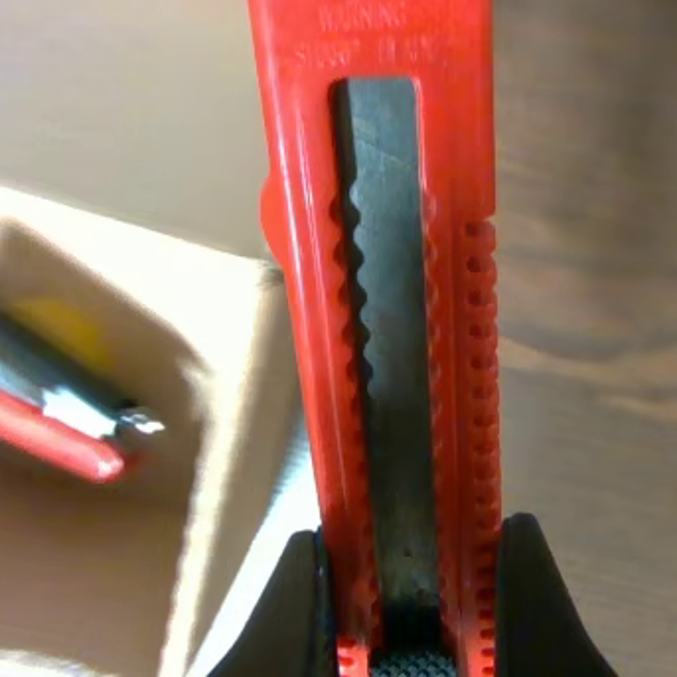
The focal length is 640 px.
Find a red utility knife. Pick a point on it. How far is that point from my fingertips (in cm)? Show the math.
Where the fingertips would meet: pixel (403, 576), depth ≈ 9.5 cm
Red utility knife: pixel (379, 285), depth ≈ 7.4 cm
Forward = object depth − fingertip depth = 7.4 − 9.5 = -2.1 cm
Right of the fingertips ≈ -0.3 cm
Down from the fingertips ≈ -4.1 cm
Distance = √(forward² + right² + down²) = √((-2.1)² + (-0.3)² + (-4.1)²) = 4.6 cm
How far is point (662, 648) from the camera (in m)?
0.29
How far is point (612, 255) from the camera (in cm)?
25.2
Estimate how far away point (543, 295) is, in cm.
25.6
